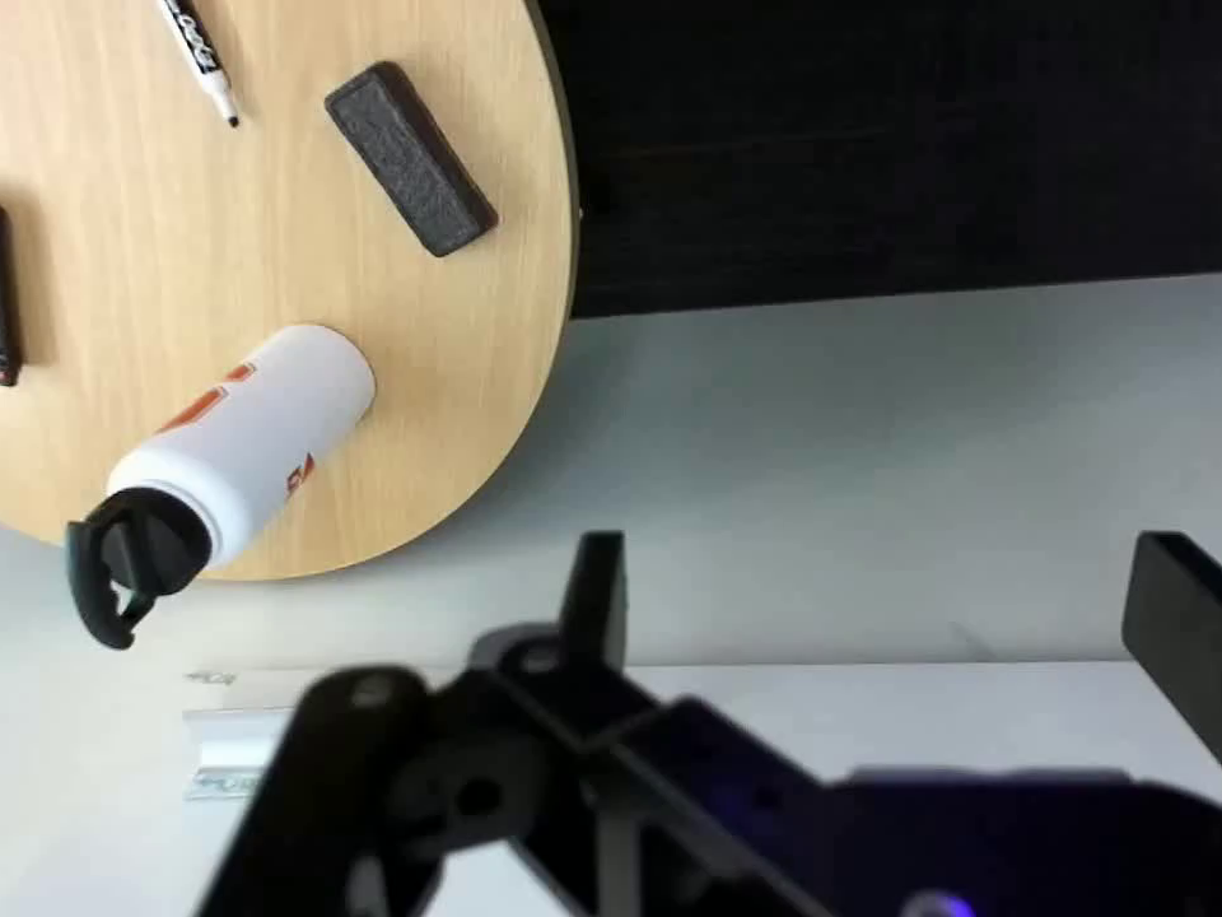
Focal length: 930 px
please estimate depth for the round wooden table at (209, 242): about 70.0 cm
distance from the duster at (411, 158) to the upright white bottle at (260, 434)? about 21.3 cm
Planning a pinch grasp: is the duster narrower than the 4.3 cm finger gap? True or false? false
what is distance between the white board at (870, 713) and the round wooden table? about 59.4 cm
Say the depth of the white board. about 64.6 cm
